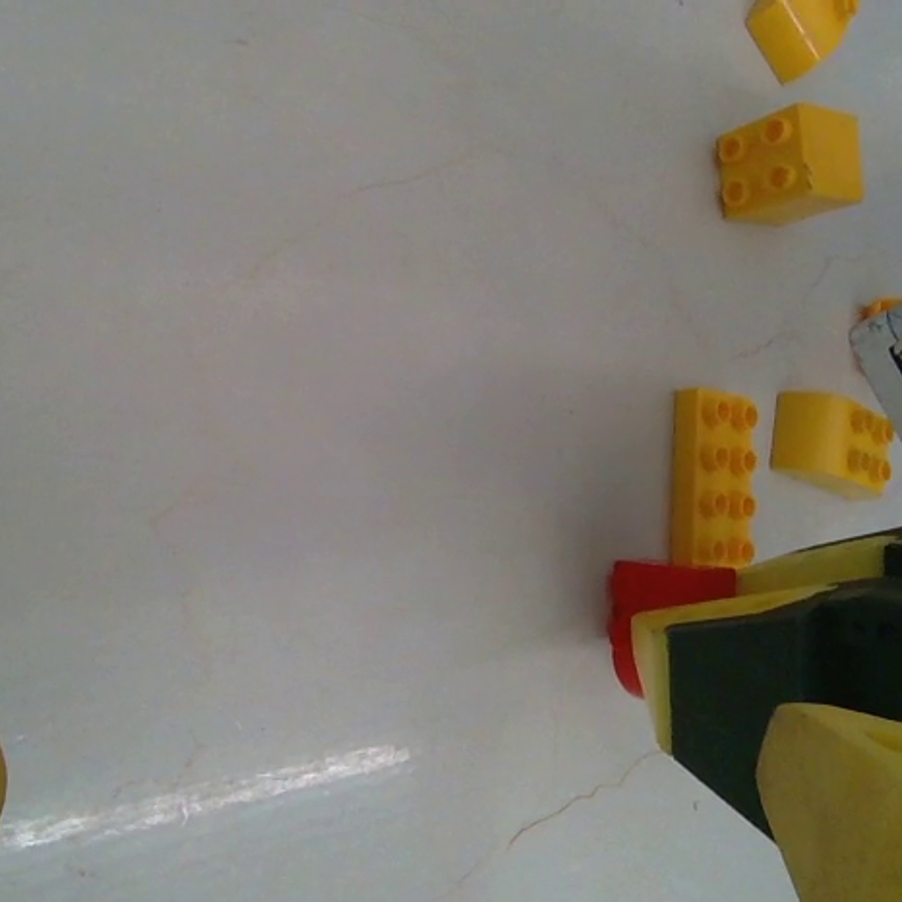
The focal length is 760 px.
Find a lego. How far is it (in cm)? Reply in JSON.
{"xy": [788, 165], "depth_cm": 26.1}
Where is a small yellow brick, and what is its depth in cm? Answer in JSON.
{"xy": [711, 459], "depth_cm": 25.7}
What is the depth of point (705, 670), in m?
0.182
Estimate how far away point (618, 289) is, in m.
0.253
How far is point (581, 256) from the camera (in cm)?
24.4
